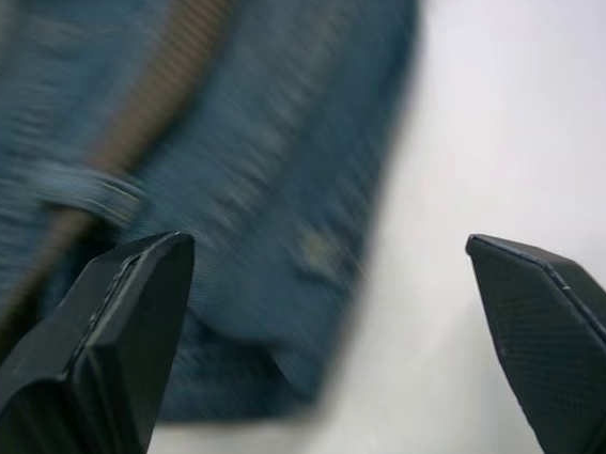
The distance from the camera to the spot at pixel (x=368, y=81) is 0.152 meters.
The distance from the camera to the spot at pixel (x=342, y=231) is 0.131 meters.
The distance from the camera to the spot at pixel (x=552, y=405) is 0.070 meters.
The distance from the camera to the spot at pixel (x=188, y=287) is 0.092 meters.
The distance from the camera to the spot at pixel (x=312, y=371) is 0.119 meters.
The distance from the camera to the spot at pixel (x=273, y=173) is 0.138 meters.
